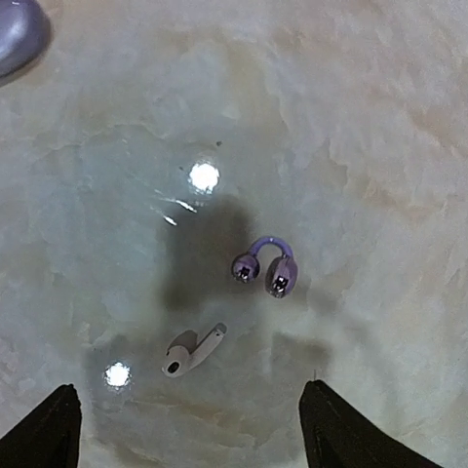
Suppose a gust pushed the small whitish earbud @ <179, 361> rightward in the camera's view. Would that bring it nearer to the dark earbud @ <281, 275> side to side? yes
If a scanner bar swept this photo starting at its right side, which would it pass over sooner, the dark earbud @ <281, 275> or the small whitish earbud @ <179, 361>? the dark earbud
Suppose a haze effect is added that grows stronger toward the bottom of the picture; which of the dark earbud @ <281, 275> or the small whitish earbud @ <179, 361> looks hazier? the small whitish earbud
